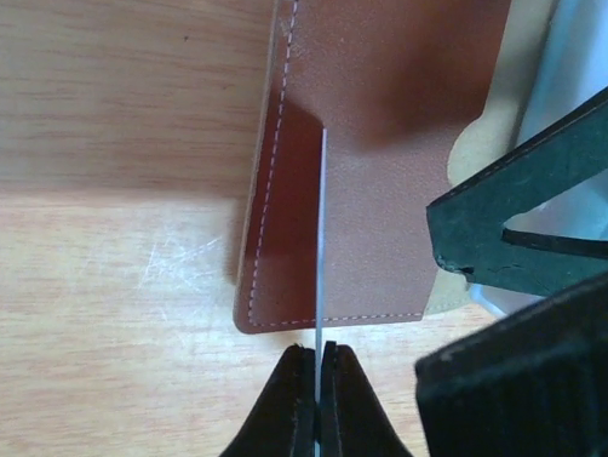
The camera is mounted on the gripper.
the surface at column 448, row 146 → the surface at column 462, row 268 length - 0.046 meters
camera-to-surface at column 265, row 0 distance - 0.106 meters
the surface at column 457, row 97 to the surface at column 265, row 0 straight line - 0.057 meters
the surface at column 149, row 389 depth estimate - 0.143 meters
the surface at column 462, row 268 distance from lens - 0.100 meters
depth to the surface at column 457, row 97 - 0.126 meters
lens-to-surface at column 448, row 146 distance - 0.133 meters
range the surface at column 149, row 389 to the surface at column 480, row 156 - 0.119 meters
